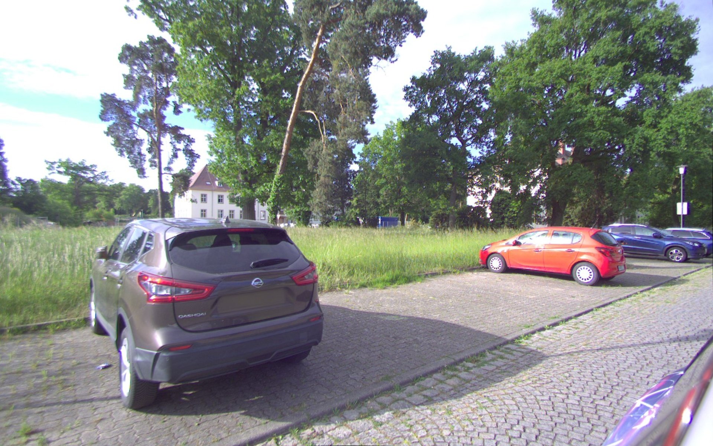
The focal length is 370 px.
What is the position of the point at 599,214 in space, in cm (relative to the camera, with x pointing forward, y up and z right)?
(5133, 58, 3451)

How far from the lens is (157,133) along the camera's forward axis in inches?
1615

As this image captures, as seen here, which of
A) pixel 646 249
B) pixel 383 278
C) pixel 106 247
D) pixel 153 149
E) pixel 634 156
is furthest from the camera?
pixel 153 149

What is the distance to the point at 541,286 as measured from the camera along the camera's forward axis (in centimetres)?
907

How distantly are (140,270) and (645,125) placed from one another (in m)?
42.4

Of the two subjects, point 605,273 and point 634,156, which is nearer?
point 605,273

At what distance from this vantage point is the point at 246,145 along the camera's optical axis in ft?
94.3

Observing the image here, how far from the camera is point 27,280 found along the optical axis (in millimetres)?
6243

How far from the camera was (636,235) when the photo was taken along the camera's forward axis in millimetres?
17202

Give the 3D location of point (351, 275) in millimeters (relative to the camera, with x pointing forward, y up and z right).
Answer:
(9252, -1368, 4)

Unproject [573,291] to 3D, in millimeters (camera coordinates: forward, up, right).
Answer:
(8588, -1627, 5155)

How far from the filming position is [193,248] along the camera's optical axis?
3564 millimetres

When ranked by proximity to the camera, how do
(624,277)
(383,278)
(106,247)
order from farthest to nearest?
(624,277) > (383,278) > (106,247)

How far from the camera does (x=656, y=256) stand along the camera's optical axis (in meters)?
17.7

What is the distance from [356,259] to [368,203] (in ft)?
161

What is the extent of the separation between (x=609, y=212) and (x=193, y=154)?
54.7 m

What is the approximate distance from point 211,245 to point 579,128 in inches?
1495

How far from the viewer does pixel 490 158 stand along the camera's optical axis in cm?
3277

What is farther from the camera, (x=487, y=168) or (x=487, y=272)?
(x=487, y=168)

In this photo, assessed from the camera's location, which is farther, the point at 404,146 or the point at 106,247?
the point at 404,146

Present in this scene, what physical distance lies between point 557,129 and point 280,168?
27174 millimetres

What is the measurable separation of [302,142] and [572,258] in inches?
904

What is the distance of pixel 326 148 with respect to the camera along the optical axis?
26031 millimetres
